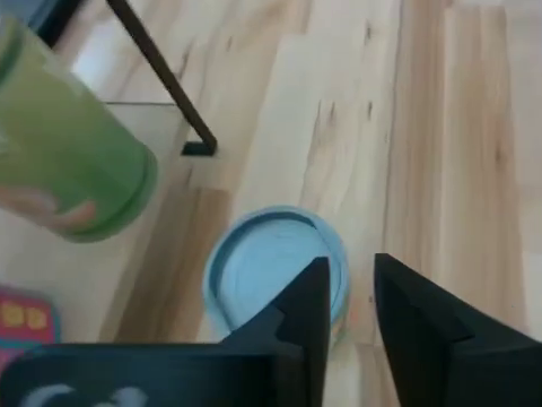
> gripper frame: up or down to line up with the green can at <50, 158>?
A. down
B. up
B.
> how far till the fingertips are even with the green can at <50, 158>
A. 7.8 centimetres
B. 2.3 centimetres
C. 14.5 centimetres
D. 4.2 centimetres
D.
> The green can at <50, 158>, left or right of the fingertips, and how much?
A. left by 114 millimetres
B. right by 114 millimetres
A.
